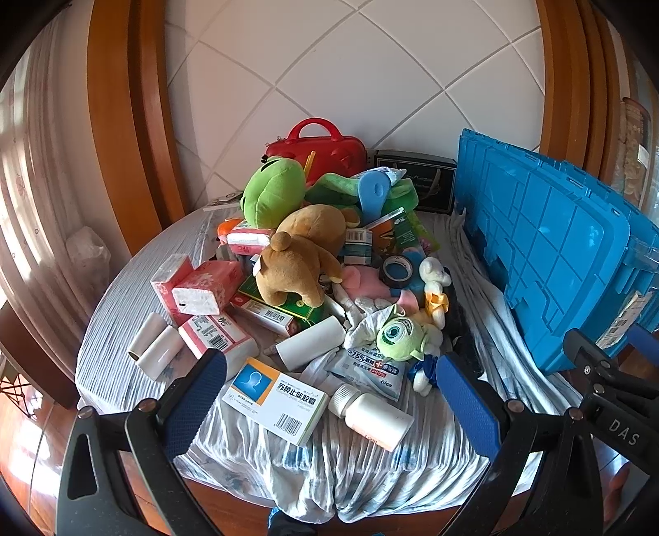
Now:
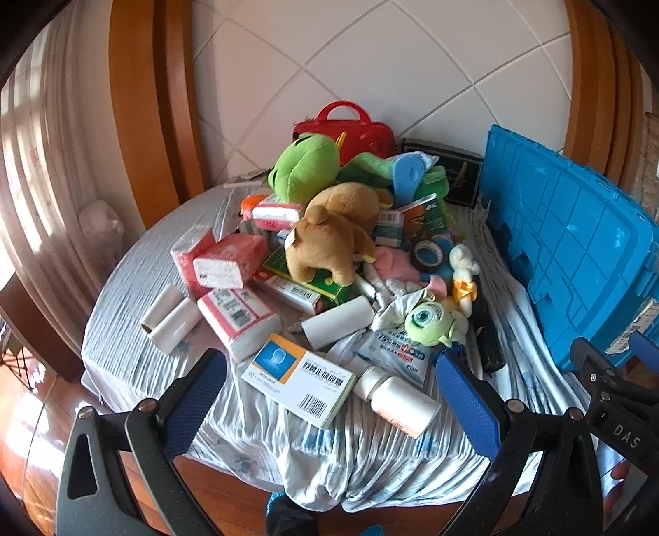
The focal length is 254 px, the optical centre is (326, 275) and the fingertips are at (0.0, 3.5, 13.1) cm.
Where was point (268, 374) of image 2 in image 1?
[246, 396]
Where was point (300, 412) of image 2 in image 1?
[277, 431]
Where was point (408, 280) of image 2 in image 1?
[377, 297]
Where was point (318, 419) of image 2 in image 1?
[294, 438]
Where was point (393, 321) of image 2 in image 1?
[365, 338]
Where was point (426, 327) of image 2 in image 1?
[396, 342]
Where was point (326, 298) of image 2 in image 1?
[299, 319]
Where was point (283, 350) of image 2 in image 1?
[259, 373]
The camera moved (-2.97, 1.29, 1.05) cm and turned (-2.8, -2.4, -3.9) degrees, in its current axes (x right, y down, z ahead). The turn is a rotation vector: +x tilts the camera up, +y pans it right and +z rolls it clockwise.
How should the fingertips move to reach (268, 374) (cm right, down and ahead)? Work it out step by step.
Match in image 1: (246, 396)
Lens distortion: too large to triangulate
Depth ~ 29.8 cm
Right of the camera ~ -7.4 cm
Down from the camera ~ 12.5 cm
From the fingertips = (right, down, depth) - fingertips = (-7.4, 12.5, 29.8) - (0.0, 3.5, 13.1) = (-7.4, 9.0, 16.7) cm
Between the fingers? no
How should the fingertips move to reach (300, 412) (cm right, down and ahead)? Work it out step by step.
Match in image 1: (277, 431)
Lens distortion: too large to triangulate
Depth ~ 26.0 cm
Right of the camera ~ -3.1 cm
Down from the camera ~ 15.8 cm
From the fingertips = (right, down, depth) - fingertips = (-3.1, 15.8, 26.0) - (0.0, 3.5, 13.1) = (-3.1, 12.3, 12.9) cm
Between the fingers? no
